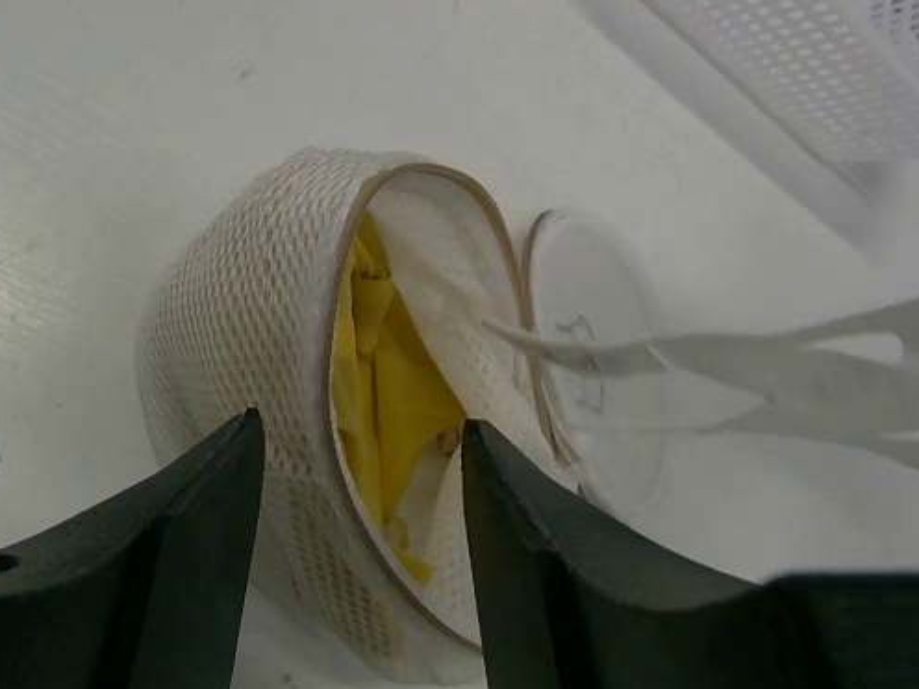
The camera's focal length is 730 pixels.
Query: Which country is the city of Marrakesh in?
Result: Marrakesh is in Morocco.
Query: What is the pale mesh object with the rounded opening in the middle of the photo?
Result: A mesh laundry bag
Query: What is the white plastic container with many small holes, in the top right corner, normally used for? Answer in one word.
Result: Storage
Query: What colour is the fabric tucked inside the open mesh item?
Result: Yellow
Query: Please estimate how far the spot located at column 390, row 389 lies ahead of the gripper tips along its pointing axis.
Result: 8.3 cm
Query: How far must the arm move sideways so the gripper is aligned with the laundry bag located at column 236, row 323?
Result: 3.5 cm left
